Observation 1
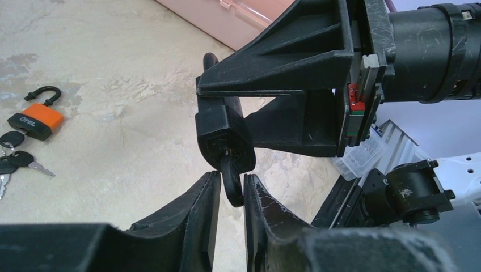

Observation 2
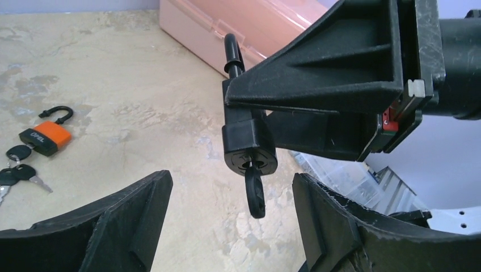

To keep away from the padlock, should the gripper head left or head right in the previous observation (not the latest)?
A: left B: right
B
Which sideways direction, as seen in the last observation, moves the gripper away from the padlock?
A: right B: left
A
